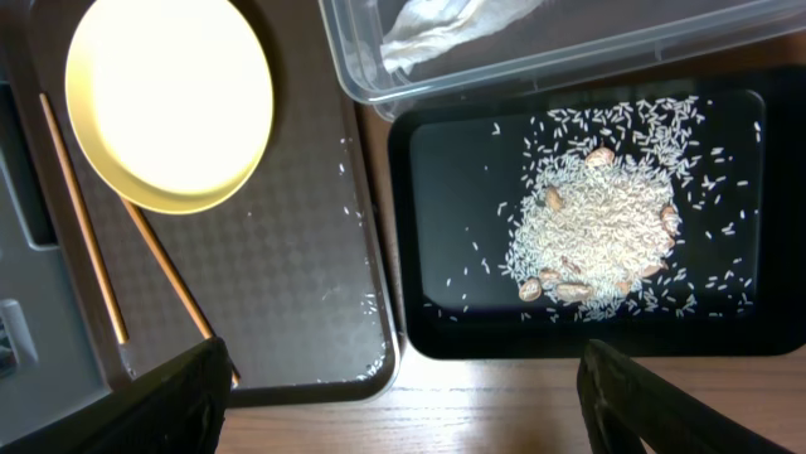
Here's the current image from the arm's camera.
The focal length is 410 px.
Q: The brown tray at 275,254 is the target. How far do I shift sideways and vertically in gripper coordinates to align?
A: 11.0 cm left, 10.1 cm down.
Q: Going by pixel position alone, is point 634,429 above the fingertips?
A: Nope.
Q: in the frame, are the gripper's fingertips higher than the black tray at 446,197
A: Nope.
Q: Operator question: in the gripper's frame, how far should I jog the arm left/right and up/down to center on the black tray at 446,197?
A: 3.6 cm right, 4.4 cm down.
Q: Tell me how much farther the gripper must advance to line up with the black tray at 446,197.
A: 23.3 cm.
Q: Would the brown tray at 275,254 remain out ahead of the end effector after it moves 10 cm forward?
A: Yep.
